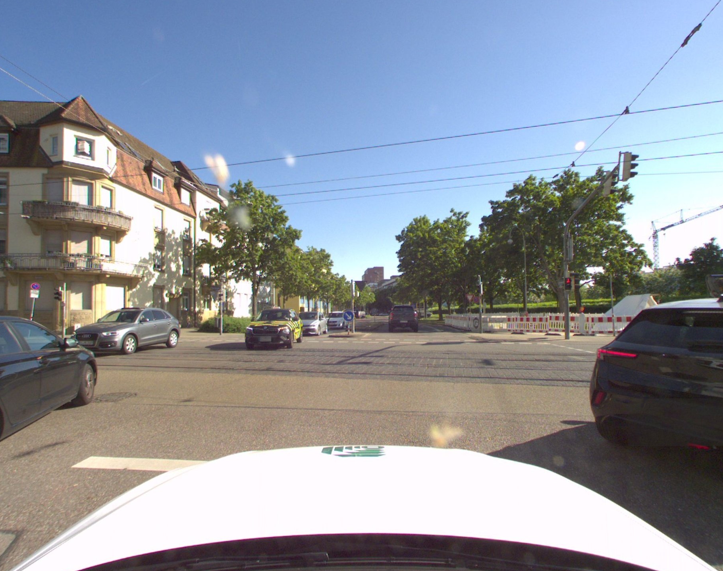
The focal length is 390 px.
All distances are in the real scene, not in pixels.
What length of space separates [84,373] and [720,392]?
7.45m

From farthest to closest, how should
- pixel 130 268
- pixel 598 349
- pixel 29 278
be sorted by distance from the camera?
1. pixel 130 268
2. pixel 29 278
3. pixel 598 349

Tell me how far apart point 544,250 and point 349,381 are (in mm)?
37475

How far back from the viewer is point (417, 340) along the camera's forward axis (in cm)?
1814

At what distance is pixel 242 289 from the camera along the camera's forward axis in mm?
49773

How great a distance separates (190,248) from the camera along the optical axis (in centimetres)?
3778

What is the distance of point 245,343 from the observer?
1647cm

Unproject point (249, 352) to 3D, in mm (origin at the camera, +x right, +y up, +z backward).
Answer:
(-3857, -2269, -12904)

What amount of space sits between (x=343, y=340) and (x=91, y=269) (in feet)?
61.1

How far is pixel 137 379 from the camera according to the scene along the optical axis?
7.83 m

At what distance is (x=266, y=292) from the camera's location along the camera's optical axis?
5833 centimetres

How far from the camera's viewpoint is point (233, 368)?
9279 mm

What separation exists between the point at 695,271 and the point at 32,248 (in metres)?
51.7

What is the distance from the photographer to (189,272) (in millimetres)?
37552

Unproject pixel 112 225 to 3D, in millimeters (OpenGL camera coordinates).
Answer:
(-17380, 4123, -26236)

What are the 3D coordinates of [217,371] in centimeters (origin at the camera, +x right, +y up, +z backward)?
(-340, -199, -879)

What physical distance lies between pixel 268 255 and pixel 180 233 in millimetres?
8443

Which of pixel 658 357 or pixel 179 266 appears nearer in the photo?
pixel 658 357

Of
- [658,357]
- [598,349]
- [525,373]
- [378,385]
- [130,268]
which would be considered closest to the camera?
[658,357]

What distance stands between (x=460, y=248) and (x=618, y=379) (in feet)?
118

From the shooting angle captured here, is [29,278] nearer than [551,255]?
Yes

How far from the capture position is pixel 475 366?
30.6 feet
